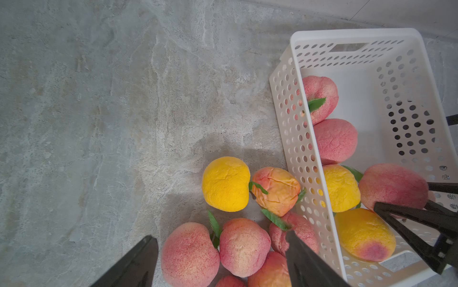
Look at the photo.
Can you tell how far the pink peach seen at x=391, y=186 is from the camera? 22.8 cm.
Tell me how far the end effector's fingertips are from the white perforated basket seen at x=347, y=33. 30.2 cm.
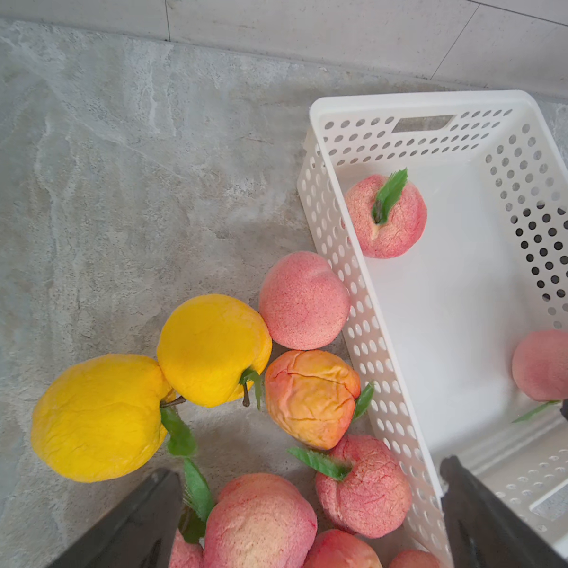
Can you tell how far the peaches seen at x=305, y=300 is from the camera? 21.2 cm.
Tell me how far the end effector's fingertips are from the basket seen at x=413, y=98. 27.2 cm.
